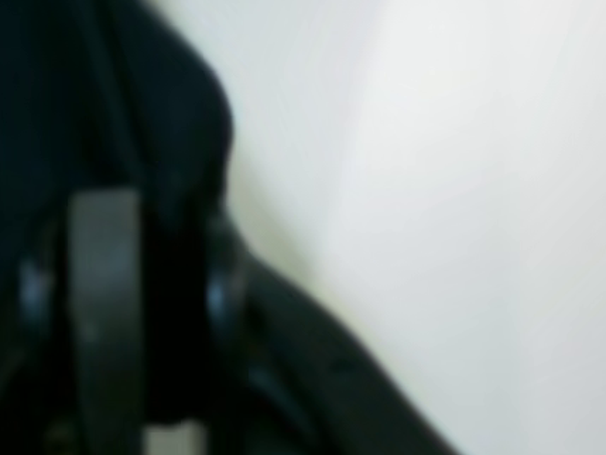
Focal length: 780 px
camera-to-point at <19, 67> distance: 15.0 cm
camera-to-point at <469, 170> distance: 23.6 cm
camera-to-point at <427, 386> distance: 21.3 cm
